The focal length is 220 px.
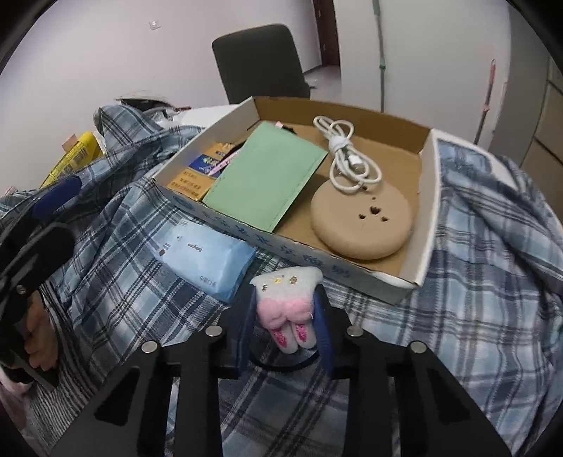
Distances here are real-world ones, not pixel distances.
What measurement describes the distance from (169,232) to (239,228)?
9.7 centimetres

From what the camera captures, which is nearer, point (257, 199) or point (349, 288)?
point (349, 288)

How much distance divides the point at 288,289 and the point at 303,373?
57 mm

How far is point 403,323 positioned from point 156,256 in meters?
0.218

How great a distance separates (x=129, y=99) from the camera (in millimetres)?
364

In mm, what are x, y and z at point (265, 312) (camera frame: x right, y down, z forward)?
(-8, 41, 110)

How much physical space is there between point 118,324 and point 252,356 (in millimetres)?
135

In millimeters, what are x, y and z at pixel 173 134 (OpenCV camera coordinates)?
(-144, -136, 243)

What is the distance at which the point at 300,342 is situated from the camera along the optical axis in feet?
0.369

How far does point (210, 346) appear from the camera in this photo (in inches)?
2.73

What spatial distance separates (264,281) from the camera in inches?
4.79

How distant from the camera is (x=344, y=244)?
0.473ft

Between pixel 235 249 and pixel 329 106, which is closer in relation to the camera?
pixel 235 249

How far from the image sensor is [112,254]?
0.188 meters

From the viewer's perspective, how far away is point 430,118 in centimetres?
86.2

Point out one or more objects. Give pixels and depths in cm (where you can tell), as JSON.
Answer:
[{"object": "cardboard box", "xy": [282, 243], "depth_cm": 13.2}, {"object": "green pouch", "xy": [264, 179], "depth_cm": 17.7}, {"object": "blue plaid cloth", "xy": [485, 267]}, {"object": "white cable", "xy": [348, 158]}]

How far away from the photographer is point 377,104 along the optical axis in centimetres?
100.2

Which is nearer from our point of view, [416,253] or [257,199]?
[416,253]
